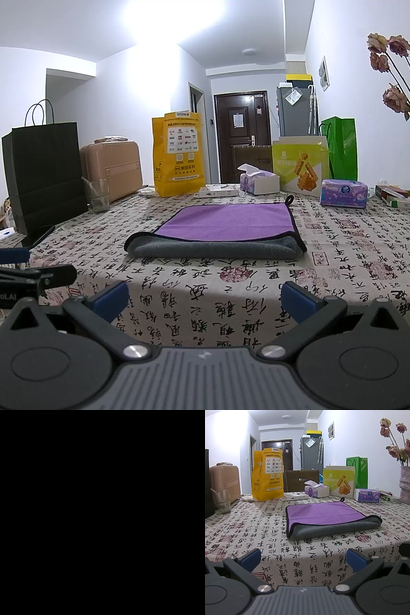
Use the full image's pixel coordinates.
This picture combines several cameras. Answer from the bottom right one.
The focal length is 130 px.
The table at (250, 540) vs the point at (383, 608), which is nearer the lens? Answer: the point at (383, 608)
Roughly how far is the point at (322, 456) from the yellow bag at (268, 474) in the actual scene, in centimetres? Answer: 287.8 cm
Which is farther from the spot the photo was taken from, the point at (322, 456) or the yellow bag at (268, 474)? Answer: the point at (322, 456)
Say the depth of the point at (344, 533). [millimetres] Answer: 351 mm
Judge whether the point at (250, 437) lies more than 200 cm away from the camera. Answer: yes
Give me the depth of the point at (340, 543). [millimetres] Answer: 303 mm
